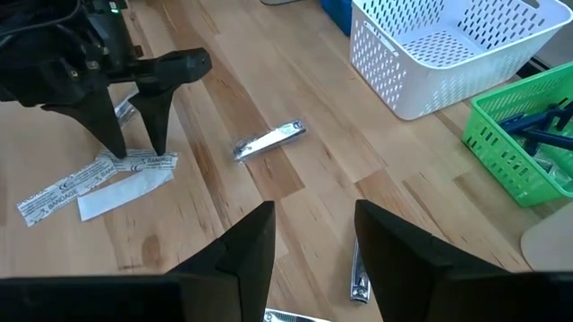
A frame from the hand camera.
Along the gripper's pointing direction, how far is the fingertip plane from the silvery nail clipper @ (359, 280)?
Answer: 91 millimetres
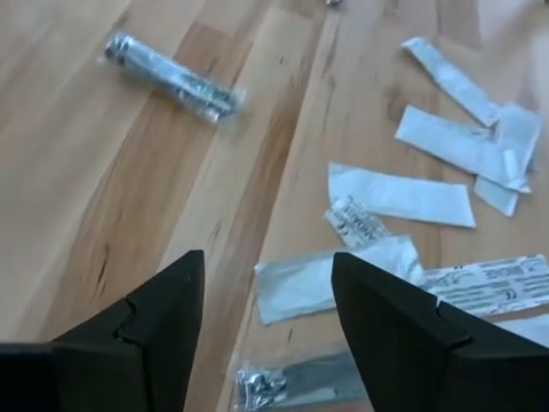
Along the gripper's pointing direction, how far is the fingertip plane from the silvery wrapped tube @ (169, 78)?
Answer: 127 millimetres
